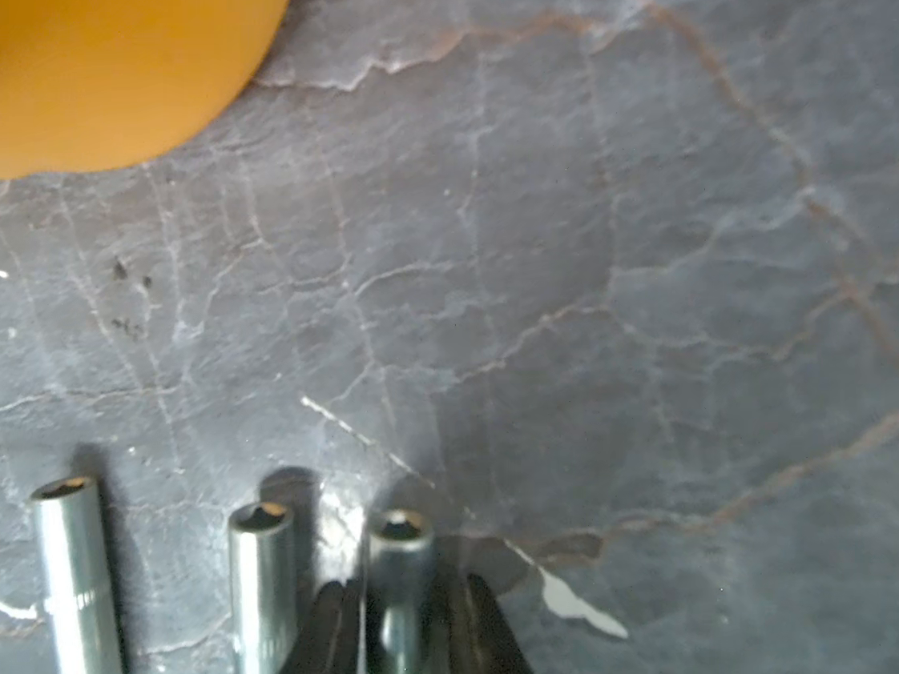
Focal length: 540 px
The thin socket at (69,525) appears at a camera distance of 4 inches.
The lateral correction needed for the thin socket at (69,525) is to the left.
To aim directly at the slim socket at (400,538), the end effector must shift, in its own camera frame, up.
